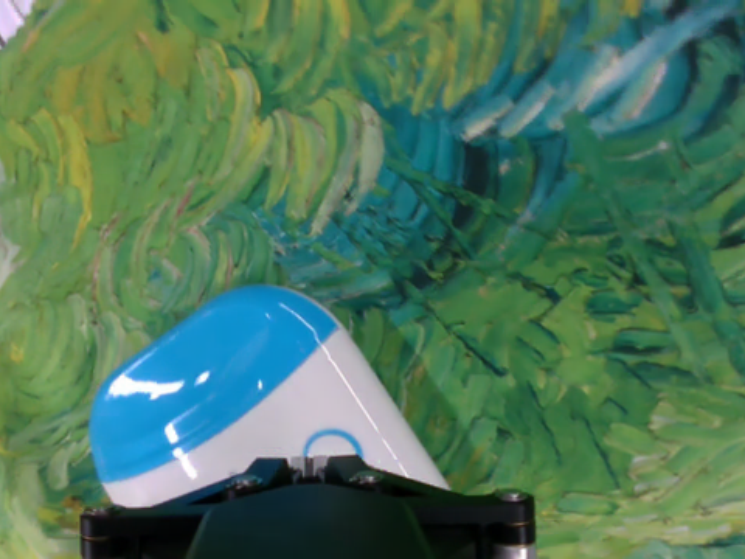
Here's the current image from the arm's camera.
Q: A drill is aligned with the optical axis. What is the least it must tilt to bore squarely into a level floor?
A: ~17°
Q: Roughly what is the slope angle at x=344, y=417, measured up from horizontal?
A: ~10°
